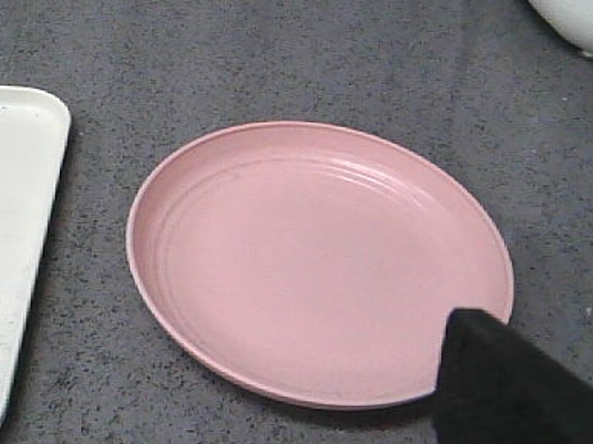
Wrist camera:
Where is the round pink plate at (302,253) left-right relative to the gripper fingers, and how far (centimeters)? Probably 4.8 cm right.
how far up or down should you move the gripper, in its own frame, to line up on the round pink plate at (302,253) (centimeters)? Move the gripper 11.7 cm down.
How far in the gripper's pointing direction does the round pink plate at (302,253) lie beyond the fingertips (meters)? Around 0.266 m forward.
